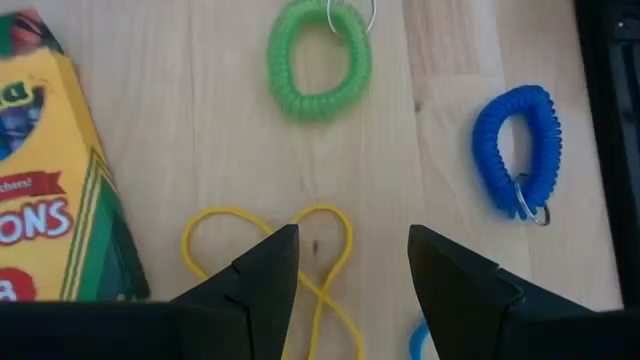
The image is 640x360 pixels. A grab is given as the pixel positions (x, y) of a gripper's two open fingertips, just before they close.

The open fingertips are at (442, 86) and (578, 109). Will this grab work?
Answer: No

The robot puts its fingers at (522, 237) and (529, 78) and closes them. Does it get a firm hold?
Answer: Yes

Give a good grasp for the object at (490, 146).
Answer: [[459, 145], [564, 150]]

